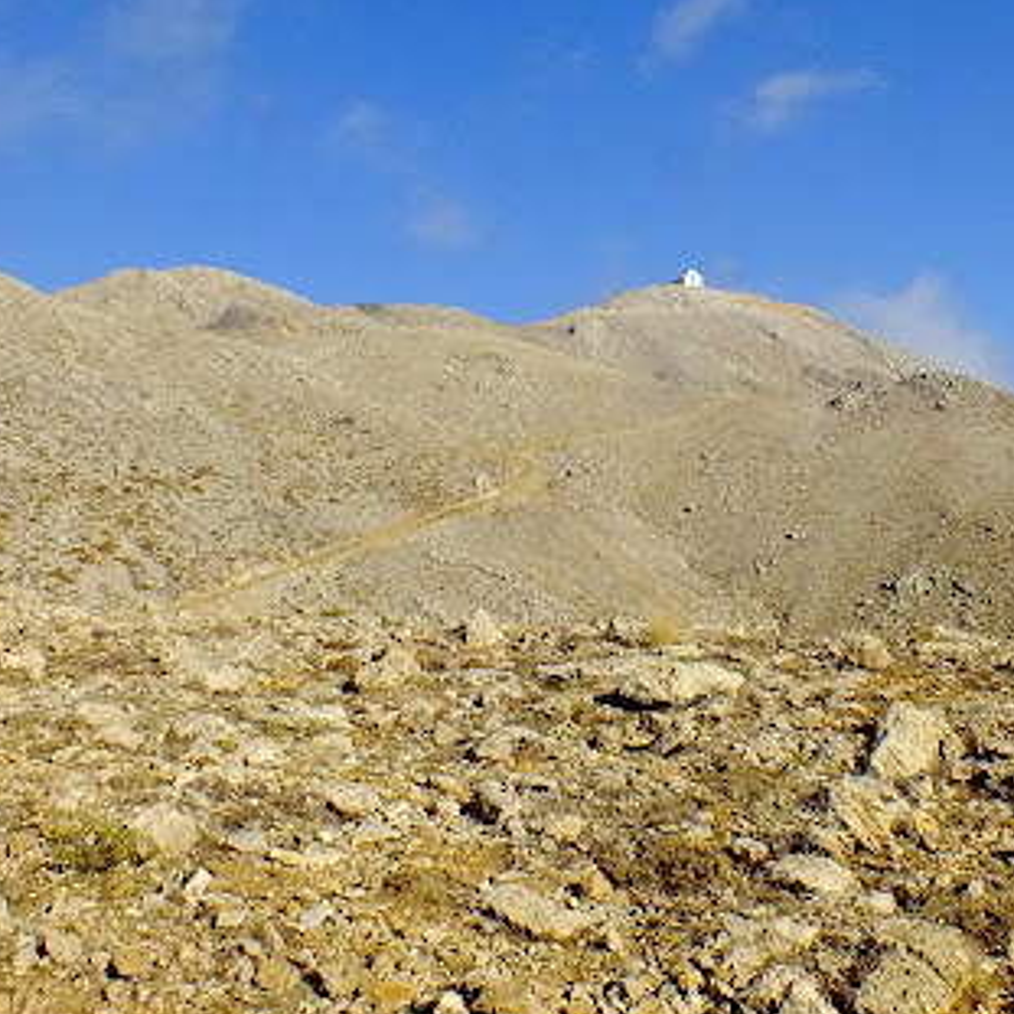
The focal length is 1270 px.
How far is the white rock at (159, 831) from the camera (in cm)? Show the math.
Endpoints: (129, 828), (198, 828)
Actual size ≈ 29.9 cm
Size in the image = 198 - 129 = 69 px
Distance = focal length × actual size / size in the image = 1270 × 29.9 / 69 = 550.3 cm
